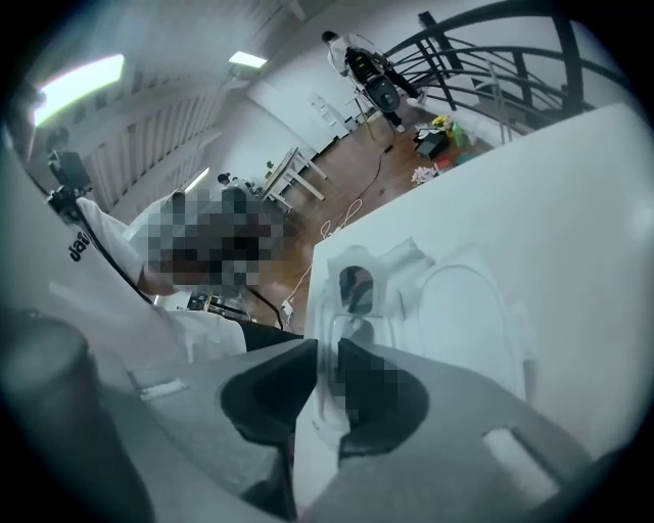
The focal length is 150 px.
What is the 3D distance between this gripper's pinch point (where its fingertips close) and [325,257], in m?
0.202

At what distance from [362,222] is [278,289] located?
2.082 meters

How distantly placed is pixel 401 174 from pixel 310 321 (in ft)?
5.666

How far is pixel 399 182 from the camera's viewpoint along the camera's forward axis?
4.497 feet

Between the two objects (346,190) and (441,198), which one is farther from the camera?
(346,190)

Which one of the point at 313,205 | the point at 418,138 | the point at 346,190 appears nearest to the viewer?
the point at 418,138

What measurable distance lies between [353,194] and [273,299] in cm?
180.8

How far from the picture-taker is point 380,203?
1.436 m

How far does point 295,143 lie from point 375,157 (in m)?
2.816

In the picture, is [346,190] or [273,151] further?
[273,151]

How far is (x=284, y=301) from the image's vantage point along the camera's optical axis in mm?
1907

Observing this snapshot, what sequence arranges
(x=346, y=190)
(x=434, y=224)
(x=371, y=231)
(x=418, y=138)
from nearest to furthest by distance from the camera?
(x=434, y=224), (x=371, y=231), (x=418, y=138), (x=346, y=190)

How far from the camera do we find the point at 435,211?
0.168 metres

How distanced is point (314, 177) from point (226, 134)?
2.981 meters

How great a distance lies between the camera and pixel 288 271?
214.6cm

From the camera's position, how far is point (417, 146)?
128.6 centimetres

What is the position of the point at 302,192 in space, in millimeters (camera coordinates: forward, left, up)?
(3106, 524, 1503)

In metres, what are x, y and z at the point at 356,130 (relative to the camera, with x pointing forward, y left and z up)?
(2.821, -0.643, 2.992)

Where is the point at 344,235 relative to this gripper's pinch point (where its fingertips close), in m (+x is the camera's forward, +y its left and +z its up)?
(0.181, -0.040, 0.105)

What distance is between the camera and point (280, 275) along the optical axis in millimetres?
2273

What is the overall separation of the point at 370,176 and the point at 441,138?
91.1cm

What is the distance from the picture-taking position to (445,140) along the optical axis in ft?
3.544

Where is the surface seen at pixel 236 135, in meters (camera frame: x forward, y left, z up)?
(3.116, 2.467, 3.465)

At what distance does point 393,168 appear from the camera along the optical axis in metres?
1.505

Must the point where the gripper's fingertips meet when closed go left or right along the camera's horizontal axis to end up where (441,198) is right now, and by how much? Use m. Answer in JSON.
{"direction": "right", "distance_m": 0.157}

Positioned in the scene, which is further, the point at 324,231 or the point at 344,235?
the point at 324,231
